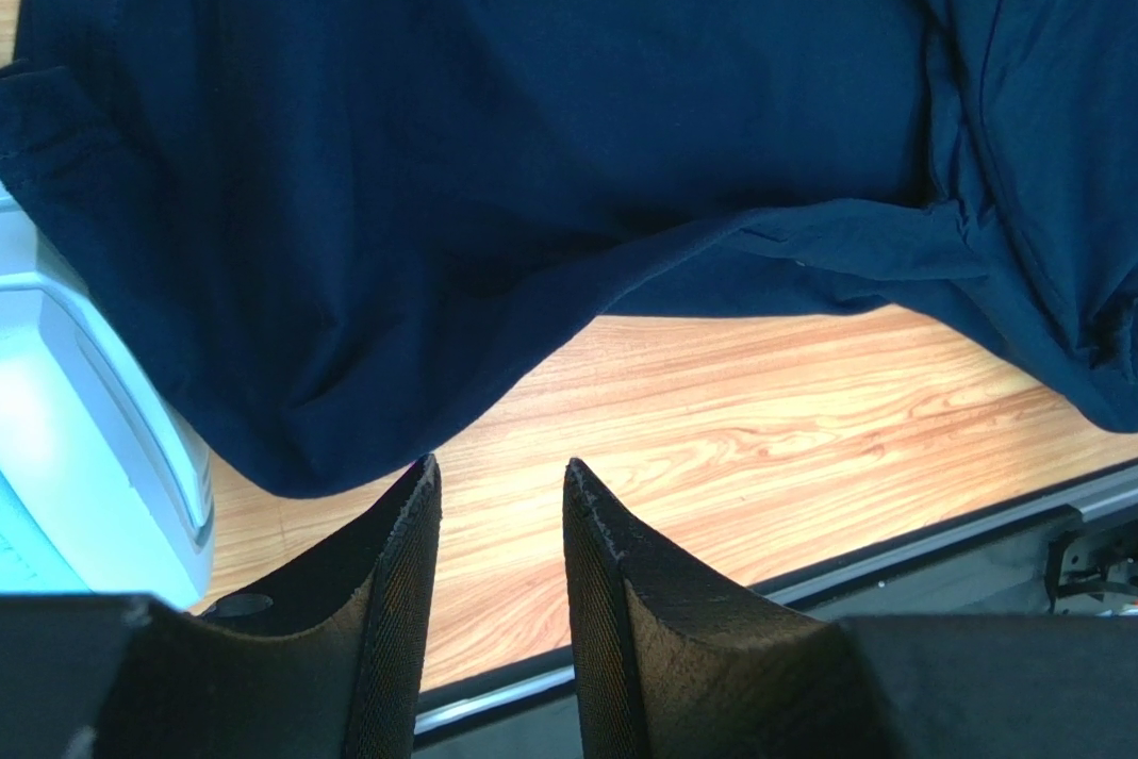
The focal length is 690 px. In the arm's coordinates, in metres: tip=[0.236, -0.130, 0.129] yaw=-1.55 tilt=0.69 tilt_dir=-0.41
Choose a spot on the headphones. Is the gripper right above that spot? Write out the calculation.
Headphones: pixel (42, 462)
Where the gripper would land: (409, 365)
Gap right in the image ≈ -0.094 m
Gap up in the image ≈ 0.001 m
Image right, in the arm's axes = (cos(yaw), sin(yaw)) = (cos(-1.55), sin(-1.55)) = (0.021, -1.000)
Image up, in the arm's axes = (-sin(yaw), cos(yaw)) = (1.000, 0.021)
Move = gap right × image right + gap up × image up = -0.094 × (0.021, -1.000) + 0.001 × (1.000, 0.021) = (-0.001, 0.094) m
New position = tip + move = (0.236, -0.130) + (-0.001, 0.094) = (0.235, -0.036) m
Length of the move = √((-0.001)² + 0.094²) = 0.094 m
Lined up (within 0.02 m)? 0.094 ≥ 0.02, so no
